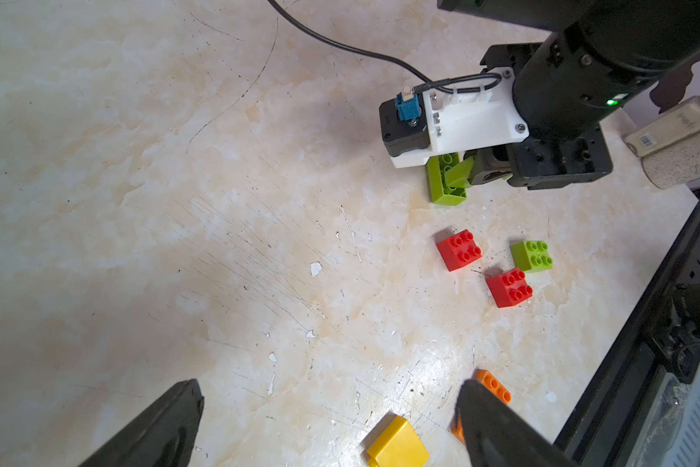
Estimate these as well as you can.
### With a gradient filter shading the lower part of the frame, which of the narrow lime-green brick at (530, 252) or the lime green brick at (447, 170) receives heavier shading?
the narrow lime-green brick

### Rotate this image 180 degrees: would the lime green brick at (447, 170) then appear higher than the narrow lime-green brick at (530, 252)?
no

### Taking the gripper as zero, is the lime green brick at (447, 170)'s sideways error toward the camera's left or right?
right

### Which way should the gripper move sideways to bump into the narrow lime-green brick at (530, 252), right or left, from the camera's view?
right

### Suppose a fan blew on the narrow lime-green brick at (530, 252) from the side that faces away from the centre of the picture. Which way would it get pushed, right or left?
left

